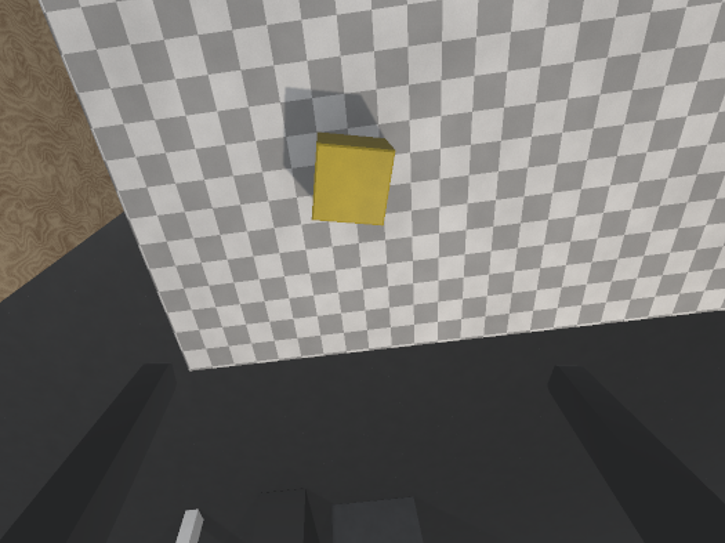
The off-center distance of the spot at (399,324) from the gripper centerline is 0.05 m to the right.
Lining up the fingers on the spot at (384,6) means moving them 0.02 m to the right and 0.10 m up.
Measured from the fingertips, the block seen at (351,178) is 0.15 m away.
